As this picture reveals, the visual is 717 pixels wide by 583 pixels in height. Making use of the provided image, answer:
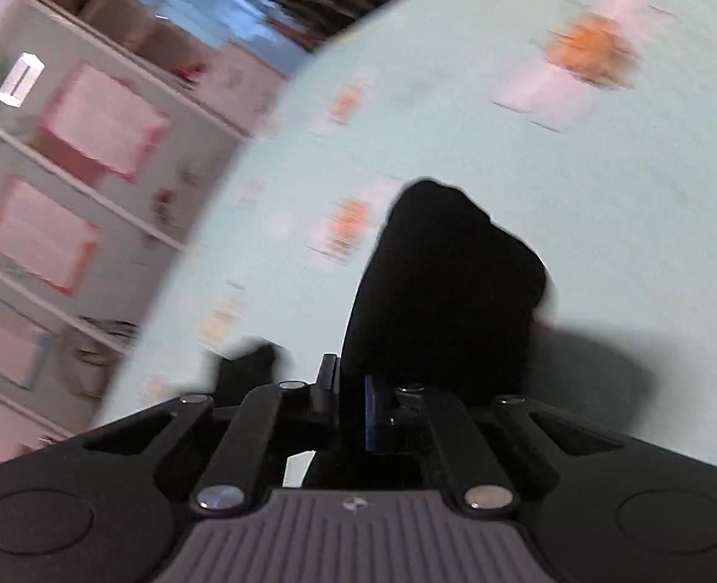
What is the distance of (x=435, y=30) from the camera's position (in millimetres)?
606

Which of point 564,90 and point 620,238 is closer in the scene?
point 620,238

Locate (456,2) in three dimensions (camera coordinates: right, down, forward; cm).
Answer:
(15.5, -44.6, 59.4)

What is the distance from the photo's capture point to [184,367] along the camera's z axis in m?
0.798

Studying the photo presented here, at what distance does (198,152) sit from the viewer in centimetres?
218.2

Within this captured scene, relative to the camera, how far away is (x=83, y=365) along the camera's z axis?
2.178 m

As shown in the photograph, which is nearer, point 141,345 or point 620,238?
point 620,238

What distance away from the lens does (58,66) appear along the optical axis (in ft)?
5.724

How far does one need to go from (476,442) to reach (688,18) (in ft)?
1.144

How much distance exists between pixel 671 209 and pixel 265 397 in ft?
0.746

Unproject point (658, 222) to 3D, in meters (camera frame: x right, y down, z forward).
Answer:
(0.163, -0.035, 0.207)

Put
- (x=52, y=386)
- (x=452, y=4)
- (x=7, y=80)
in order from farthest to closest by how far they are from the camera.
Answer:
(x=52, y=386) > (x=7, y=80) > (x=452, y=4)

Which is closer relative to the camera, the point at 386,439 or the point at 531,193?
the point at 386,439

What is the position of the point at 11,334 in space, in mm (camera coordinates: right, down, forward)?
(-1897, 273, 1957)

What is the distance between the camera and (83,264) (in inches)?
82.09

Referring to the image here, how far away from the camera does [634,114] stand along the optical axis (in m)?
0.246

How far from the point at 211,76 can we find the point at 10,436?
2243 mm

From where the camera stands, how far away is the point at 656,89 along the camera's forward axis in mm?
235

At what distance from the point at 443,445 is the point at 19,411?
288.2 centimetres

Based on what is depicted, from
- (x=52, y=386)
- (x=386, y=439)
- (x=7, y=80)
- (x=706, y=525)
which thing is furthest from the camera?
(x=52, y=386)

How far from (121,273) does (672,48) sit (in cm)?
245.2

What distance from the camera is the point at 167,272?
228.4 cm

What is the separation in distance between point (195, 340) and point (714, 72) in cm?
85.8
